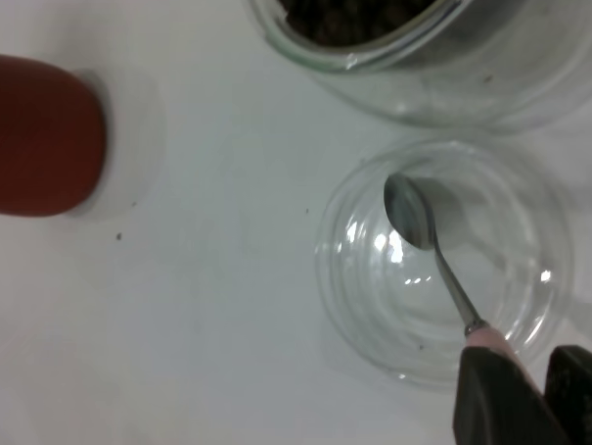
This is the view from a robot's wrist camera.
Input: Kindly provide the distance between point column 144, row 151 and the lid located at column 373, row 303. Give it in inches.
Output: 6.6 in
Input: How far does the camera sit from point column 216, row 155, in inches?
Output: 11.4 in
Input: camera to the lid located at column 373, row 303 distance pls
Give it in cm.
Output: 22.7 cm
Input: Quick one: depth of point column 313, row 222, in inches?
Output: 9.8 in
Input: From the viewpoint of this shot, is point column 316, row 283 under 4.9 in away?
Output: nope
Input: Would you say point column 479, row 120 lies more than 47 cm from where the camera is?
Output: nope
